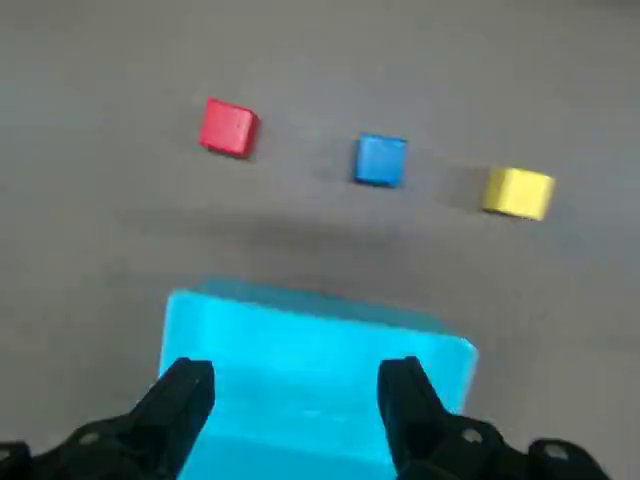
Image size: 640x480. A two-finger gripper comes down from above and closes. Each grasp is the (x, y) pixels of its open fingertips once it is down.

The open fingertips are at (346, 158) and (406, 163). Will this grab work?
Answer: Yes

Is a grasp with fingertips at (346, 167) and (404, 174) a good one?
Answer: Yes

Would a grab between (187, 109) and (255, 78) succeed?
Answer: No

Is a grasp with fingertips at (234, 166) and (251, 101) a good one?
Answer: Yes

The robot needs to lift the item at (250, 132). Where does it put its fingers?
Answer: [[201, 122], [262, 139]]

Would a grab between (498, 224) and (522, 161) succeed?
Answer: Yes

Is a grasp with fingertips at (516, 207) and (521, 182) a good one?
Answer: No

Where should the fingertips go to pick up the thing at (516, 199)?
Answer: [[501, 221], [517, 163]]

